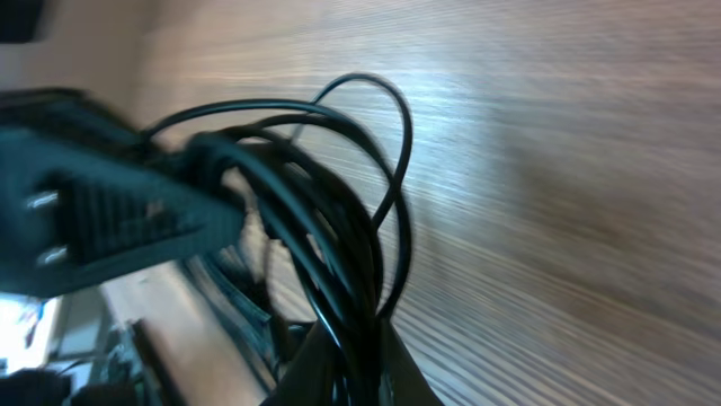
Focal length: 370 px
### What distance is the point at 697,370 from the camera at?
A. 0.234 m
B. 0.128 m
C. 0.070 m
B.

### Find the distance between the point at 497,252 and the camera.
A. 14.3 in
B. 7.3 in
B.

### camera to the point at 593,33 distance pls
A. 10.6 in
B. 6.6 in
B.

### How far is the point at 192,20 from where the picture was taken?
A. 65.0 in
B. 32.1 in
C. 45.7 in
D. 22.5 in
D.

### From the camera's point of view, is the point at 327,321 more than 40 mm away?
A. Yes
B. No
A.

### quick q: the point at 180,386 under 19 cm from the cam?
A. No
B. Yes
A.

